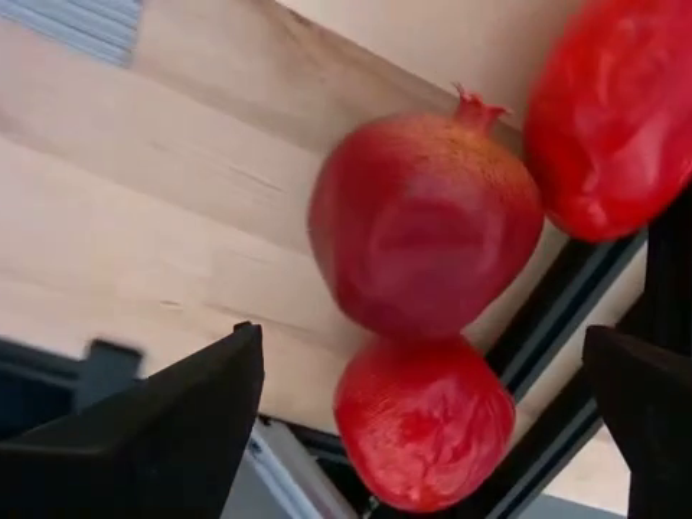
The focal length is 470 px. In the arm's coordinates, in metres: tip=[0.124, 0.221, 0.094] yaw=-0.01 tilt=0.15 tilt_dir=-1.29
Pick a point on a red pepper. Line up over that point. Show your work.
Red pepper: pixel (652, 107)
Where the gripper would land: (414, 252)
Offset right in the image ≈ 0.076 m
Offset up in the image ≈ 0.042 m
Image right, in the arm's axes = (cos(yaw), sin(yaw)) = (cos(-0.01), sin(-0.01)) = (1.000, -0.010)
Image up, in the arm's axes = (-sin(yaw), cos(yaw)) = (0.010, 1.000)
Move = offset right * image right + offset up * image up = 0.076 * (1.000, -0.010) + 0.042 * (0.010, 1.000) = (0.076, 0.041) m
Goal = tip + move = (0.124, 0.221) + (0.076, 0.041) = (0.200, 0.262) m
Length of the move = sqrt(0.076^2 + 0.041^2) = 0.086 m
Lined up to begin with (within 0.02 m)? 0.086 >= 0.02, so no
